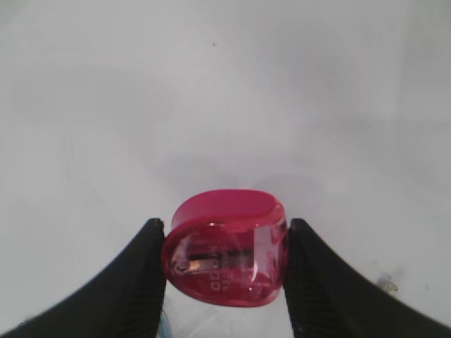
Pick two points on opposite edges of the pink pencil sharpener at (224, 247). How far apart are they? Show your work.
True size: about 3.7 cm
Opposite edges: (222, 305), (227, 189)
Size in the image = sqrt((227 - 222)^2 + (305 - 189)^2) = 116 px
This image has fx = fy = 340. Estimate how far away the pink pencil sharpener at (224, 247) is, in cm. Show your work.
Distance from the camera = focal length * true size / size in the image = 340 * 3.7 / 116 = 10.8 cm
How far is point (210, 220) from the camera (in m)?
0.102
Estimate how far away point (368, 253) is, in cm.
18.2
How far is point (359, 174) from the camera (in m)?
0.173
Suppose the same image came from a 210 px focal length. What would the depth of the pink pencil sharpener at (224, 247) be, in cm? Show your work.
Distance from the camera = focal length * true size / size in the image = 210 * 3.7 / 116 = 6.7 cm
